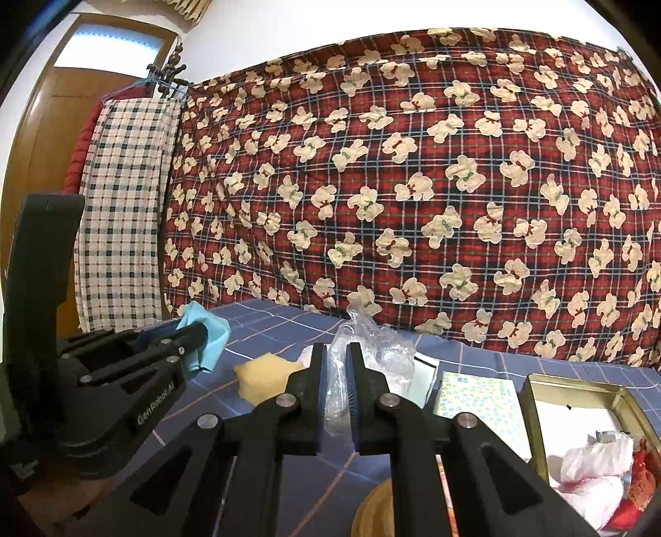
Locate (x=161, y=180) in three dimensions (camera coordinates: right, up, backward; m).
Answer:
(-0.664, 0.402, -0.752)

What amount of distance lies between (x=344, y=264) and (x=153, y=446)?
1.524 ft

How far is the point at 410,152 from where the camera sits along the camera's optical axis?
429mm

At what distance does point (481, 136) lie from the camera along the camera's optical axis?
36.3 centimetres

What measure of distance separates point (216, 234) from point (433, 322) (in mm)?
683

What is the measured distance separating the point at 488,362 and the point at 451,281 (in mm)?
170

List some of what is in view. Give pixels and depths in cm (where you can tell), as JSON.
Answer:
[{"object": "cloth", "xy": [212, 329], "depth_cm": 18.2}, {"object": "open gold tin", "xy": [578, 393]}, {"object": "patterned box", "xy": [475, 396], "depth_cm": 20.3}, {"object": "yellow sponge", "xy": [264, 378], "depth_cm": 25.5}, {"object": "crumpled clear plastic bag", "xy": [372, 347]}]

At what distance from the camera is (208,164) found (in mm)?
671

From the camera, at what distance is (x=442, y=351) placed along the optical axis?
42.4cm

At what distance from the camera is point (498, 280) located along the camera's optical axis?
0.41 metres

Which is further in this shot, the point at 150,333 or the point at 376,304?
the point at 376,304

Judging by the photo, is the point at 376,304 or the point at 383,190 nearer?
the point at 383,190

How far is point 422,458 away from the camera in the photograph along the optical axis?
0.05m

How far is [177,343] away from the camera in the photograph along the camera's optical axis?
13.5 cm

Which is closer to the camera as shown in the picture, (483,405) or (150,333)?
(150,333)

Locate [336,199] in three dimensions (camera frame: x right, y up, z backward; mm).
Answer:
(5, 179, -513)

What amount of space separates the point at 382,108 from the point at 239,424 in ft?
1.96

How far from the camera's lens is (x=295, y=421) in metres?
0.07
